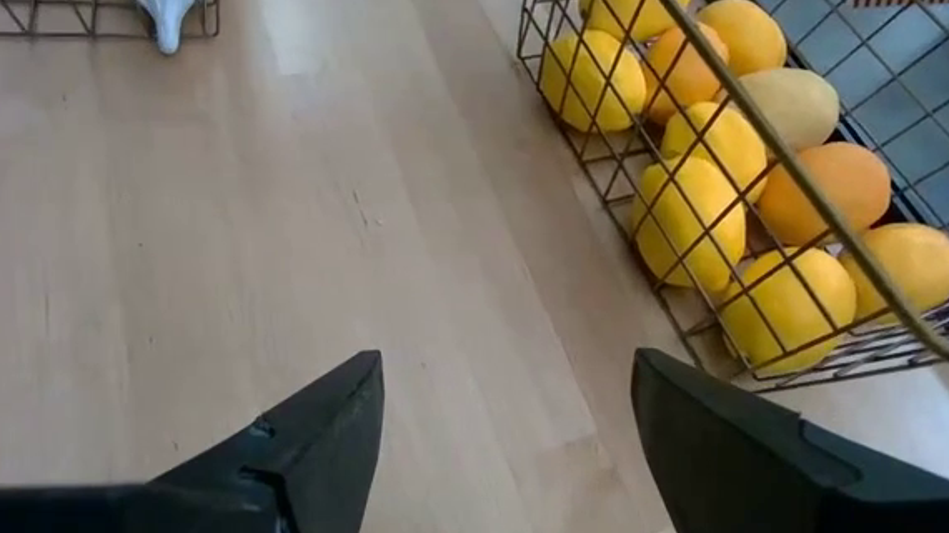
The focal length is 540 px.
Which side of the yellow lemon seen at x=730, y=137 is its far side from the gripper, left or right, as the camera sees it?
right

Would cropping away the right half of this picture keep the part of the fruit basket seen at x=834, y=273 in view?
no

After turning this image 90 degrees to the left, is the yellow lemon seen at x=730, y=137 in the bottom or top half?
top

